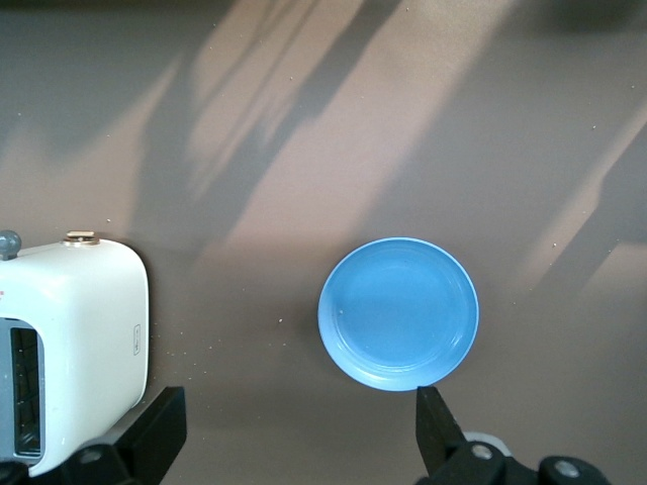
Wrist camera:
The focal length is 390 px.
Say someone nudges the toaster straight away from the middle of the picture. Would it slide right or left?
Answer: Left.
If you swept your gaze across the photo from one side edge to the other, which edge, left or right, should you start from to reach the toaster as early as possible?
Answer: Left.
